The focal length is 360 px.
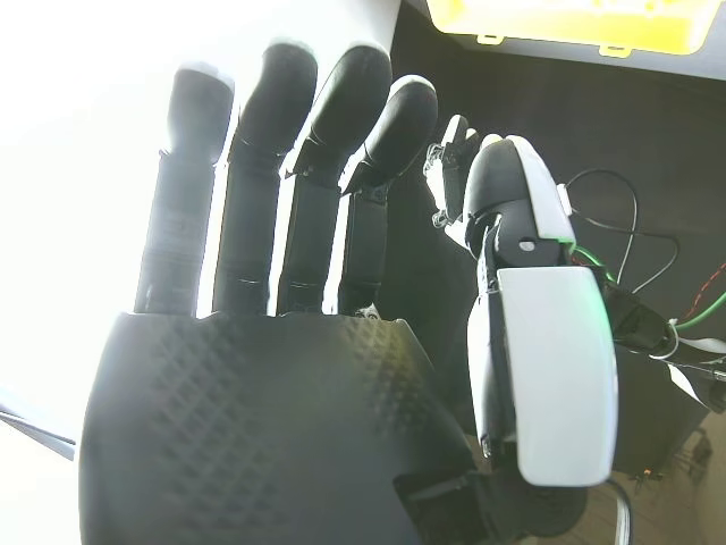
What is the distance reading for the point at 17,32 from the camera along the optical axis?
27.4 cm

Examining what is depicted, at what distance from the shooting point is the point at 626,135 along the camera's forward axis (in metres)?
0.618

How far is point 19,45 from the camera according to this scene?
0.277 meters

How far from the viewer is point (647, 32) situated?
31.0 cm

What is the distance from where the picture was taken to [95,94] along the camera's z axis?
1.061ft

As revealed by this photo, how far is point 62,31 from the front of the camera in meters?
0.291

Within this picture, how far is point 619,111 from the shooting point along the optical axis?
0.616 metres

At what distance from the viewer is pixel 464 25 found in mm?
392
